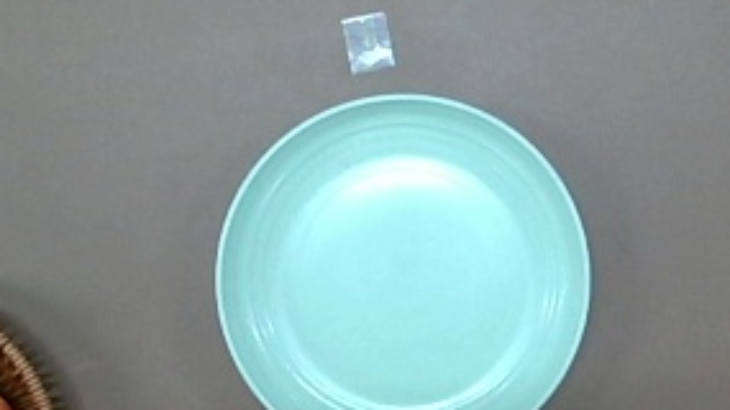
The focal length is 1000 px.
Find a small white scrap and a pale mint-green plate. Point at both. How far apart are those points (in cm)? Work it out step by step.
Small white scrap: at (367, 42), depth ≈ 53.4 cm
Pale mint-green plate: at (403, 252), depth ≈ 54.2 cm
Offset in the image plane ≈ 11.4 cm
Depth offset = 54.2 − 53.4 = 0.8 cm
Total distance = √(offset in the image plane² + depth offset²) = √(11.4² + 0.8²) = 11.4 cm
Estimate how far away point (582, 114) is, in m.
0.537
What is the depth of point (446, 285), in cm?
54.3
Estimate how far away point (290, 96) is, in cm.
53.8
